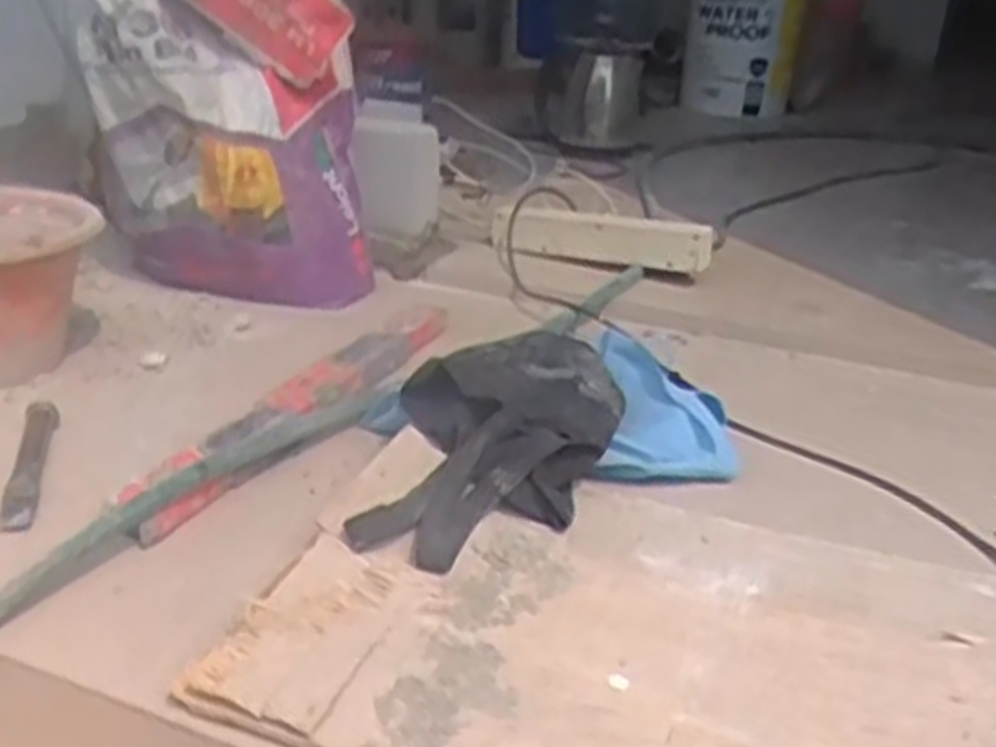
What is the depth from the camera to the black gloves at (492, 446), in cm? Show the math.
Opposite edges: (544, 329), (437, 575)
True span across the line of sight ≈ 23.6 cm
Span in pixels = √((544 - 437)² + (575 - 329)²) = 268 px
Focal length ≈ 1130 px
Distance from the camera = focal length × true span / span in pixels = 1130 × 23.6 / 268 = 99.5 cm
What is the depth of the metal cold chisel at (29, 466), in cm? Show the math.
Opposite edges: (46, 401), (12, 532)
True span across the line of sight ≈ 12.0 cm
Span in pixels = √((46 - 12)² + (532 - 401)²) = 135 px
Distance from the camera = focal length × true span / span in pixels = 1130 × 12.0 / 135 = 100.4 cm
